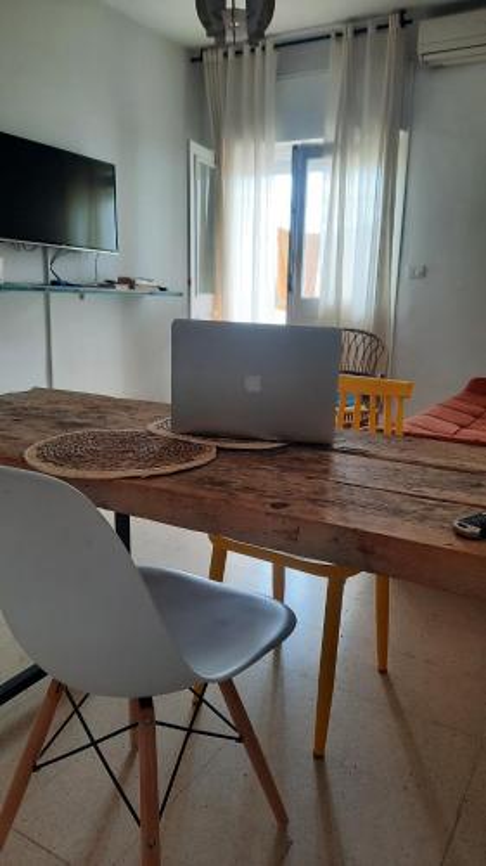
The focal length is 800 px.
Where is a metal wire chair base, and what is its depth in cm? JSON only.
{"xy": [128, 728], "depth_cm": 152.6}
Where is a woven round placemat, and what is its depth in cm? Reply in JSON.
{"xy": [115, 454], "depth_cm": 156.3}
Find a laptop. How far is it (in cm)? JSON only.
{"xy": [255, 380], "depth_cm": 160.6}
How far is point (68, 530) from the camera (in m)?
1.122
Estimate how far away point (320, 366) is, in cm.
157.0
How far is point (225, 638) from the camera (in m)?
1.443
